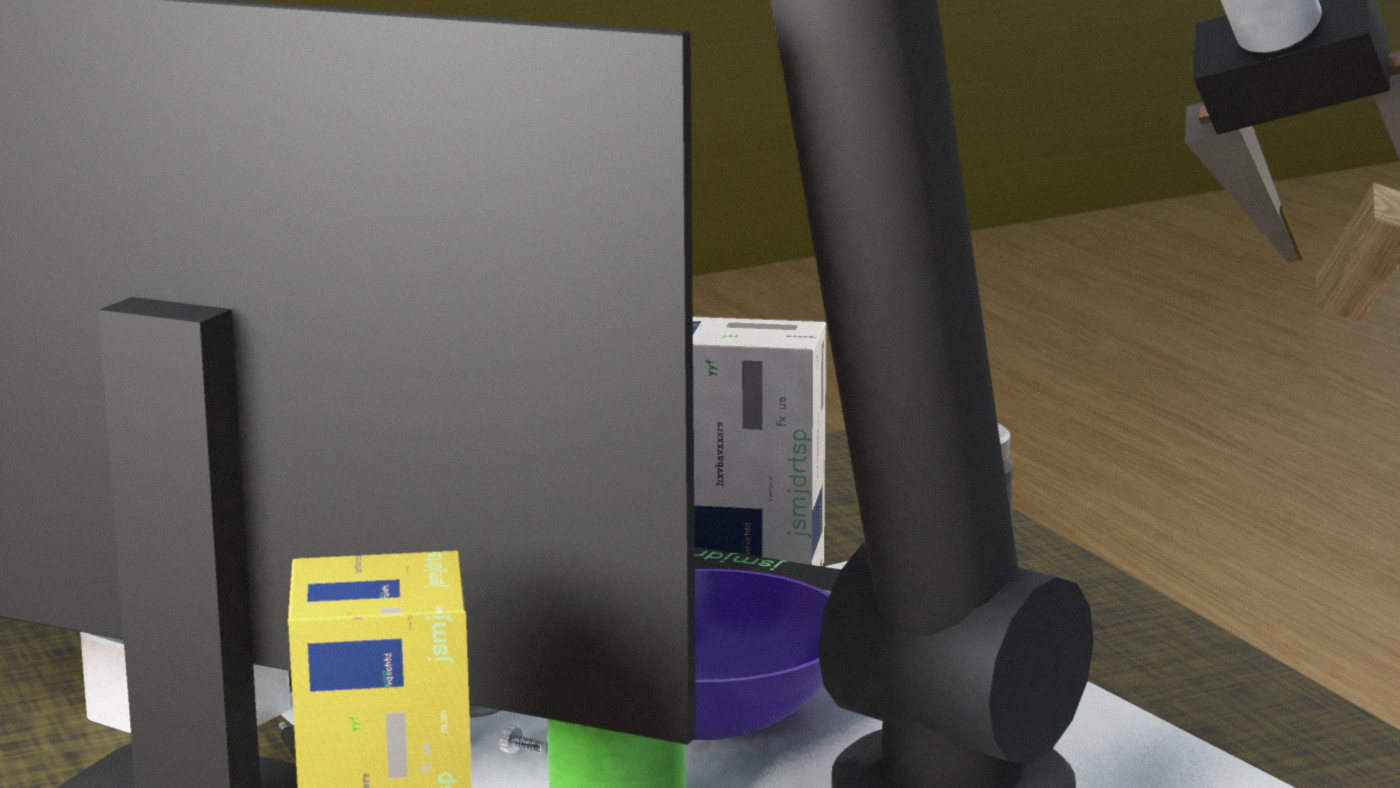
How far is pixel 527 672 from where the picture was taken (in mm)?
1181

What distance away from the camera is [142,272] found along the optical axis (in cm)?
121.0

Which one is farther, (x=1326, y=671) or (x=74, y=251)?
(x=1326, y=671)

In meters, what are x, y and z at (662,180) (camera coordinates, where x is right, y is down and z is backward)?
(-0.015, -0.088, -1.085)

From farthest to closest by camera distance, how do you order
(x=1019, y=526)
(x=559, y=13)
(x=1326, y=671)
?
(x=559, y=13)
(x=1326, y=671)
(x=1019, y=526)

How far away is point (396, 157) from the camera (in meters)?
1.136

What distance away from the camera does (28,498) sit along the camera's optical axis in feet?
4.187

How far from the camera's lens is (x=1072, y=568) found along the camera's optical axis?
165.5cm

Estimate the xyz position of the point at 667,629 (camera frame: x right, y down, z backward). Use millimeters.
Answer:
(-14, 102, -1143)

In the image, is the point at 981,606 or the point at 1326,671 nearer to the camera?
the point at 981,606

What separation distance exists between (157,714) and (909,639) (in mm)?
356

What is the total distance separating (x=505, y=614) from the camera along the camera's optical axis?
3.862ft

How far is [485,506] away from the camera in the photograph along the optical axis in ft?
3.825

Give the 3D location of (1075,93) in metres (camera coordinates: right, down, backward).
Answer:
(0.864, -0.691, -6.067)

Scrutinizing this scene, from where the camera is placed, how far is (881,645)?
4.106 ft

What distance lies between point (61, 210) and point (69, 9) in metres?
0.095

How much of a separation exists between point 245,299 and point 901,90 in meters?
0.314

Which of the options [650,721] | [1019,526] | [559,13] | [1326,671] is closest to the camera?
[650,721]

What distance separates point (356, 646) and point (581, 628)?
141 millimetres

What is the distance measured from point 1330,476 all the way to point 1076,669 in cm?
318.9

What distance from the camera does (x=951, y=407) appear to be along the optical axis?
3.864 feet

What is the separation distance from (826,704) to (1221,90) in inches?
15.90

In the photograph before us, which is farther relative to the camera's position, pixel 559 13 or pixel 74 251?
pixel 559 13
